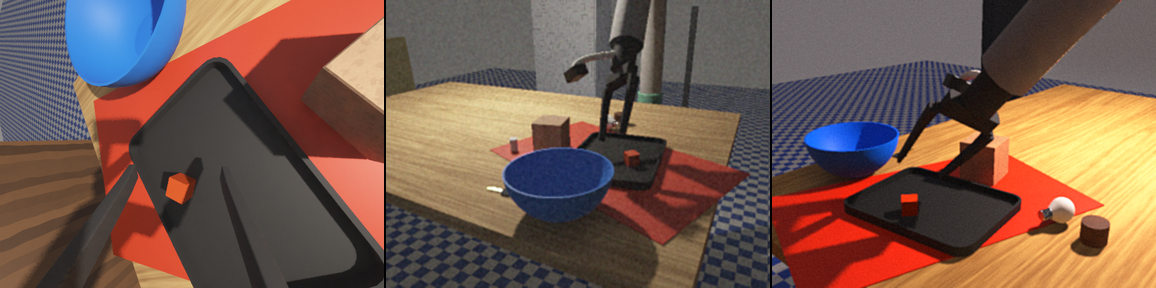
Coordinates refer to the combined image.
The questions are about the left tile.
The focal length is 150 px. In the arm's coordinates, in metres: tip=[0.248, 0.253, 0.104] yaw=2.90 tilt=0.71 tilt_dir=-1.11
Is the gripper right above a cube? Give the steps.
Cube: at (180, 188)
Going straight down, the gripper lands at: (205, 162)
Gap right in the picture ~ -0.019 m
Gap up in the picture ~ -0.028 m
Picture right, in the arm's axes = (cos(yaw), sin(yaw)) = (cos(2.90), sin(2.90)) = (-0.971, 0.239)
Picture up, in the arm's axes = (-sin(yaw), cos(yaw)) = (-0.239, -0.971)
Move = gap right * picture right + gap up * picture up = -0.019 * (-0.971, 0.239) + (-0.028) * (-0.239, -0.971) = (0.025, 0.023) m
Goal = tip + move = (0.248, 0.253) + (0.025, 0.023) = (0.273, 0.276) m
Distance to move = sqrt(0.025**2 + 0.023**2) = 0.034 m
Lined up (within 0.02 m)? 0.034 >= 0.02, so no
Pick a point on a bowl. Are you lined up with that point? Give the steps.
Bowl: at (121, 38)
Going straight down, the gripper lands at: (205, 162)
Gap right in the picture ~ -0.139 m
Gap up in the picture ~ 0.180 m
Picture right, in the arm's axes = (cos(yaw), sin(yaw)) = (cos(2.90), sin(2.90)) = (-0.971, 0.239)
Picture up, in the arm's axes = (-sin(yaw), cos(yaw)) = (-0.239, -0.971)
Move = gap right * picture right + gap up * picture up = -0.139 * (-0.971, 0.239) + 0.180 * (-0.239, -0.971) = (0.092, -0.208) m
Goal = tip + move = (0.248, 0.253) + (0.092, -0.208) = (0.340, 0.045) m
Distance to move = sqrt(0.092**2 + (-0.208)**2) = 0.227 m
Lined up (within 0.02 m)? 0.227 >= 0.02, so no
